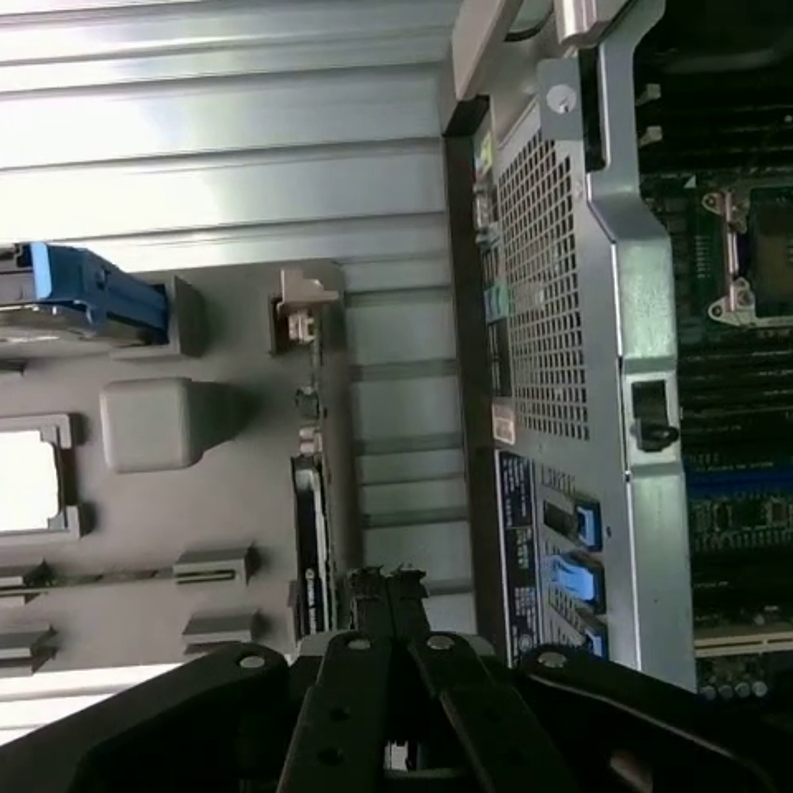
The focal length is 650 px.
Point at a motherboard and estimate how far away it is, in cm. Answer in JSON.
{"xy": [774, 248], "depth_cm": 32.8}
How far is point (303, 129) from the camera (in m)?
0.343
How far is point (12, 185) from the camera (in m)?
0.345
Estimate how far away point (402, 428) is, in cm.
34.9
